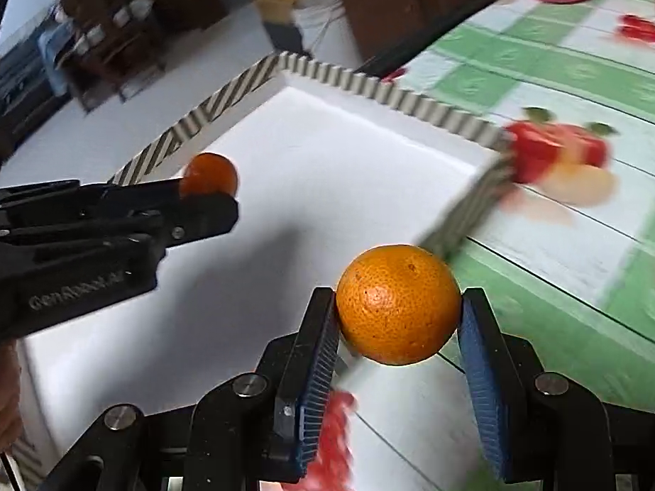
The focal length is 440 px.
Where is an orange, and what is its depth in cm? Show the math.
Location: (396, 296)
Edge pixels: (338, 311), (459, 298)
Apparent size = √((459 − 338)² + (311 − 298)²) = 122 px
Physical size ≈ 3.2 cm
Depth = focal length × physical size ÷ apparent size = 440 × 3.2 ÷ 122 = 11.5 cm
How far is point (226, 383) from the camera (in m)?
0.08
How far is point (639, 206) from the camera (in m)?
0.21
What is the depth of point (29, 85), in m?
3.12
